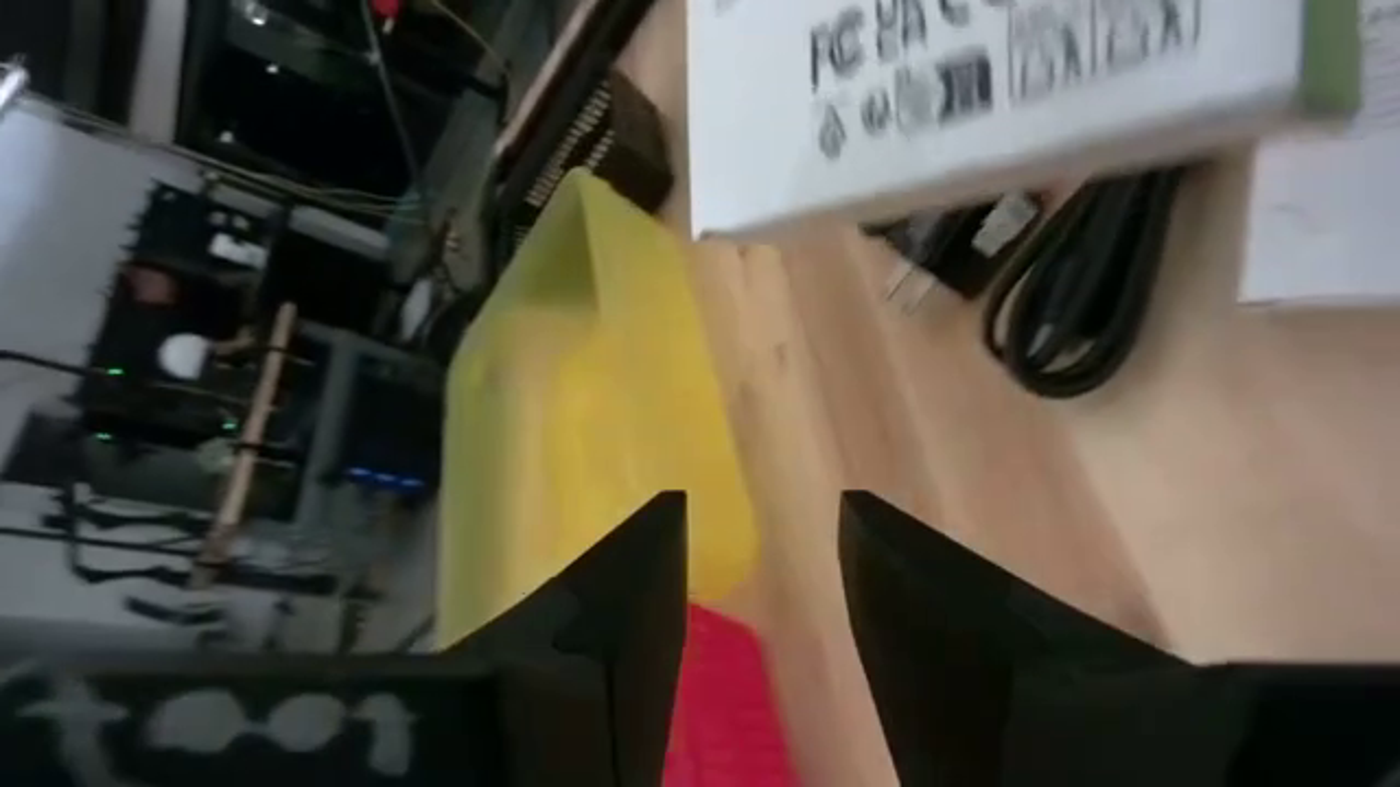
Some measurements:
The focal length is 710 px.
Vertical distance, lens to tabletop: 196 millimeters
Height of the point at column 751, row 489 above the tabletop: 0 millimeters
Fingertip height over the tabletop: 123 millimeters
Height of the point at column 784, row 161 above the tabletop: 140 millimeters
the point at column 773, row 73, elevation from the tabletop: 144 millimeters
